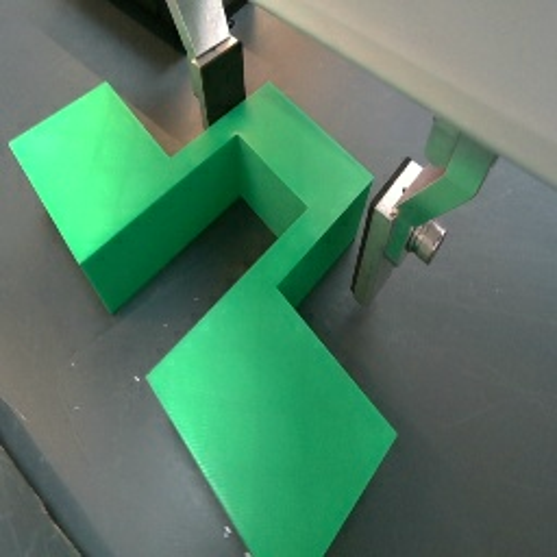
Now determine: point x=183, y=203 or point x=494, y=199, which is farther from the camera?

Point x=494, y=199.

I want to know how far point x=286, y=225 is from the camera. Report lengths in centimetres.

16.0 cm.

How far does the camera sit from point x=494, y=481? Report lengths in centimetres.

12.1 cm.

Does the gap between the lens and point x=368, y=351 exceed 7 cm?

Yep.

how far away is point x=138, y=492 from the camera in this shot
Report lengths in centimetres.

11.6 cm.

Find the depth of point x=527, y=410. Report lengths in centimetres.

13.1 cm.

